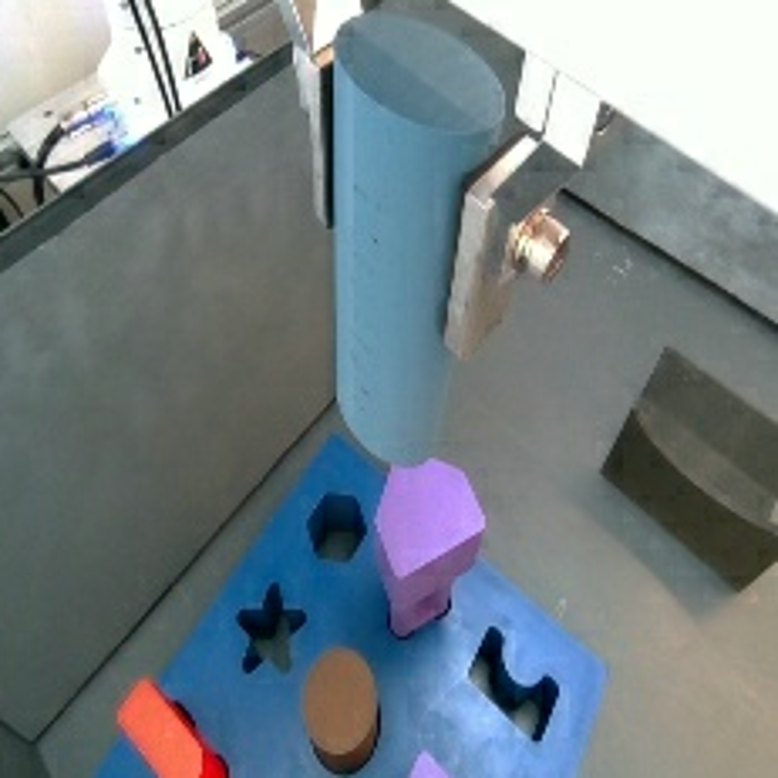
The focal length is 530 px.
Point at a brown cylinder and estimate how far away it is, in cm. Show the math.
Position in the image: (341, 698)
Edge pixels: (304, 710), (378, 710)
Size in the image = 378 - 304 = 74 px
Actual size ≈ 4.0 cm
Depth = focal length · actual size / size in the image = 530 · 4.0 / 74 = 28.6 cm
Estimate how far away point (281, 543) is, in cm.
37.7
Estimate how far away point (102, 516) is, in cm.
38.3
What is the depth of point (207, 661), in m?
0.340
